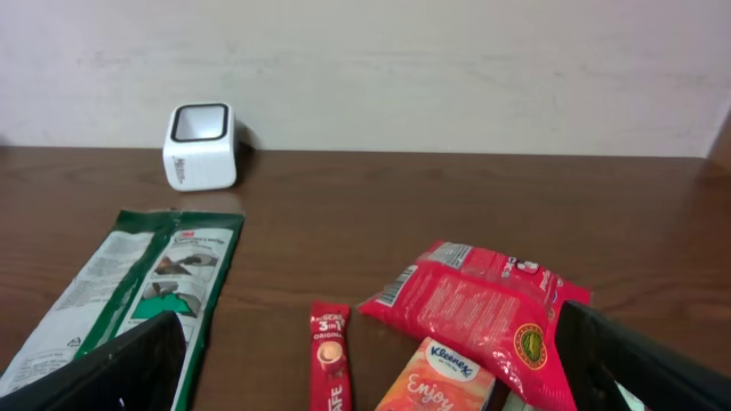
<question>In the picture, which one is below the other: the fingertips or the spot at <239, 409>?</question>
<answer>The spot at <239, 409></answer>
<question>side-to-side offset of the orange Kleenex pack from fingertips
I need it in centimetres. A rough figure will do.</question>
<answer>Right 5 centimeters</answer>
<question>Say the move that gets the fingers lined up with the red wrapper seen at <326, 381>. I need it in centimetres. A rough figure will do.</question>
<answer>Left 3 centimeters and down 14 centimeters</answer>
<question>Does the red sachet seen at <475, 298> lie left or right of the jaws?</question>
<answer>Right</answer>
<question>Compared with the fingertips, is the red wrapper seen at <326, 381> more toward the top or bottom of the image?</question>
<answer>Bottom</answer>
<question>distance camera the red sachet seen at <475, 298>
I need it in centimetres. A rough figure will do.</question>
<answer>28 centimeters</answer>
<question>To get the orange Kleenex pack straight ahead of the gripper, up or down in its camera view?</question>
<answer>Down</answer>
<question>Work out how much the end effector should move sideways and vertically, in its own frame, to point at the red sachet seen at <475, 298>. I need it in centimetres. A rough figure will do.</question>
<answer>Right 8 centimeters and down 11 centimeters</answer>
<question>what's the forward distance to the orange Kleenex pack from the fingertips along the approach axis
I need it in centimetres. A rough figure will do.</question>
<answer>9 centimeters</answer>
